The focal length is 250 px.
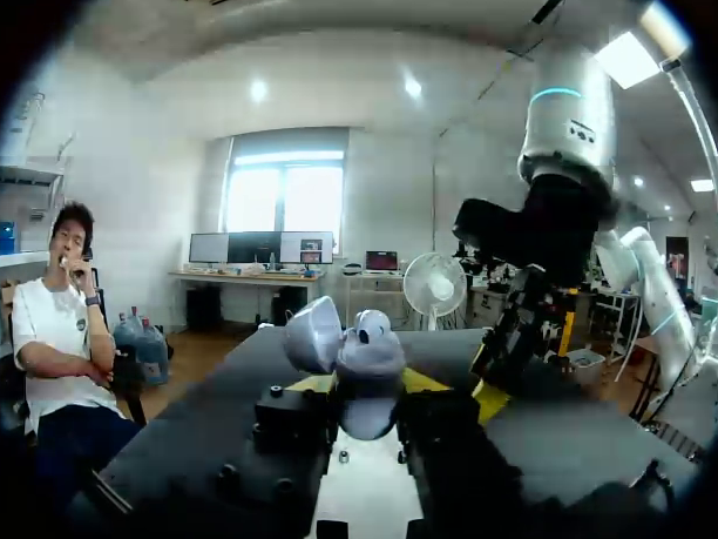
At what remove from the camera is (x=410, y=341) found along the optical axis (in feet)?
1.950

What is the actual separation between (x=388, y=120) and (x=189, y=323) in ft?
11.294

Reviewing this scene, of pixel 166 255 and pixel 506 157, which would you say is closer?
pixel 166 255

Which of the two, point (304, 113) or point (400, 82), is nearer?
point (400, 82)

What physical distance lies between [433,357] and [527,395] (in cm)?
22.3

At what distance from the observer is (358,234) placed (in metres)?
2.857

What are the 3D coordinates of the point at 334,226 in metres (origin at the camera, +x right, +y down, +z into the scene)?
(-0.285, -0.514, 2.888)

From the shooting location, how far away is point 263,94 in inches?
75.77

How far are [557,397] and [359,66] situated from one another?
2470 millimetres

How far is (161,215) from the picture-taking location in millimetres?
1965

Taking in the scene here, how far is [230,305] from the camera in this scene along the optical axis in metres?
2.803

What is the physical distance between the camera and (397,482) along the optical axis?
0.166 meters

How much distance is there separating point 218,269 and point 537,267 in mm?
2804

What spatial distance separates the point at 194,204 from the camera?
2.508 metres

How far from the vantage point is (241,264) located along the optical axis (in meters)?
2.402

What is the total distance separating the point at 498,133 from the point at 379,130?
159.7 centimetres

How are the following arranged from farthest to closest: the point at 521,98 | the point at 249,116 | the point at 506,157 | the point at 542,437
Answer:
1. the point at 506,157
2. the point at 249,116
3. the point at 521,98
4. the point at 542,437

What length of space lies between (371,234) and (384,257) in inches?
18.28

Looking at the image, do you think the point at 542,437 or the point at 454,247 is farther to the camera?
the point at 454,247

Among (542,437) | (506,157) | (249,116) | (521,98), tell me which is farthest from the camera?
(506,157)

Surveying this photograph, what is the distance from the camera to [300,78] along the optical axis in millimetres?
1767

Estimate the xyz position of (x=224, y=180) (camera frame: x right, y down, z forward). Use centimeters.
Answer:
(-176.4, -117.1, 274.5)

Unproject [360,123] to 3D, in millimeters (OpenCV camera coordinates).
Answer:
(10, -1784, 2655)
